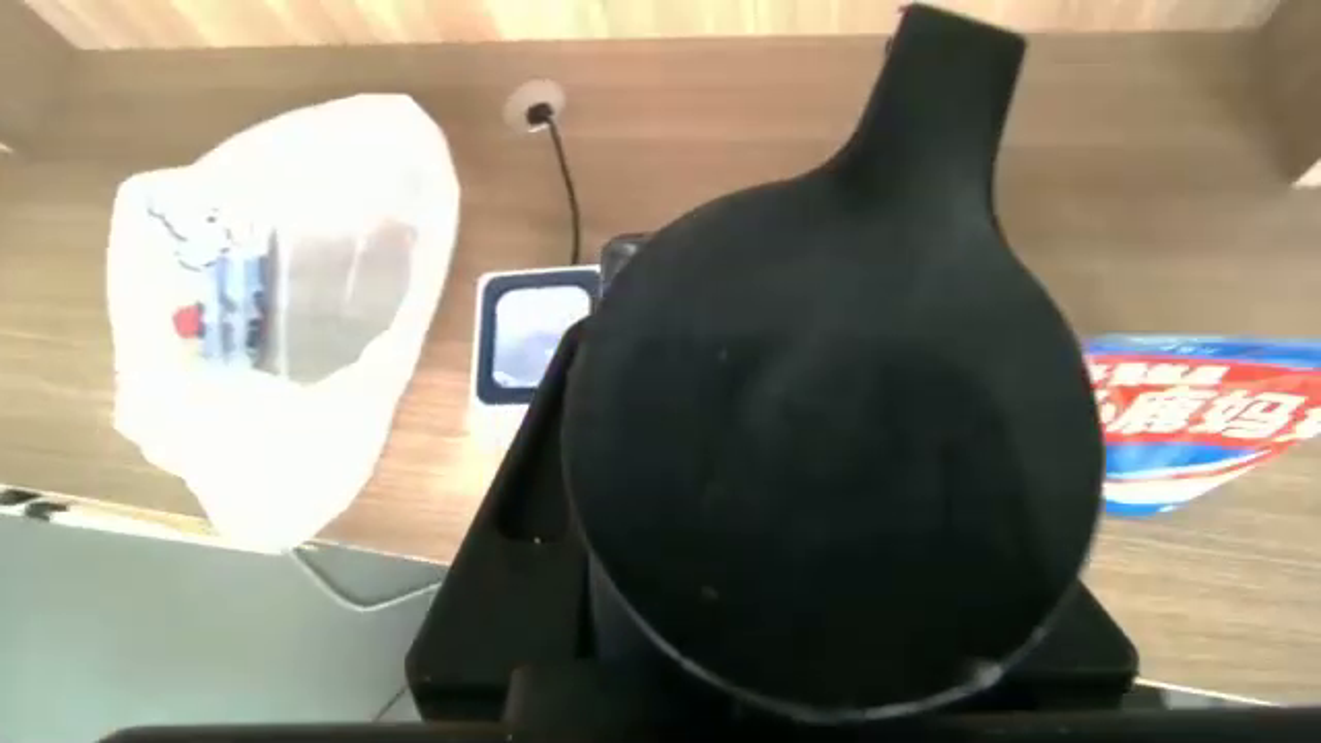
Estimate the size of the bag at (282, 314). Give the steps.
True span ≈ 32.7 cm
Opposite edges: (282, 116), (282, 550)
Span in the image = 550 - 116 = 434 px
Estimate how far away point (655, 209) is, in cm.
54.9
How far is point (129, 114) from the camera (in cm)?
69.3
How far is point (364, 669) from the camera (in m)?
1.150
